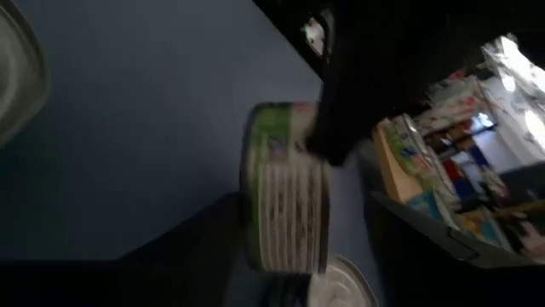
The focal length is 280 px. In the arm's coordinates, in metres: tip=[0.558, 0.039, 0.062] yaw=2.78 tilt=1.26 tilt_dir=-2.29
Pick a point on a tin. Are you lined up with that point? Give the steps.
Tin: pixel (306, 239)
Where the gripper would land if lowered straight down: (205, 248)
Gap right in the picture ≈ 0.002 m
Gap up in the picture ≈ -0.014 m (measured parallel to the ground, though from here the point appears above the landing spot)
Picture right, in the arm's axes = (cos(yaw), sin(yaw)) = (cos(2.78), sin(2.78)) = (-0.935, 0.354)
Picture up, in the arm's axes = (-sin(yaw), cos(yaw)) = (-0.354, -0.935)
Move = gap right × picture right + gap up × picture up = 0.002 × (-0.935, 0.354) + (-0.014) × (-0.354, -0.935) = (0.003, 0.014) m
New position = tip + move = (0.558, 0.039) + (0.003, 0.014) = (0.561, 0.053) m
Length of the move = √(0.003² + 0.014²) = 0.014 m
Lined up (within 0.02 m)? 0.014 < 0.02, so yes
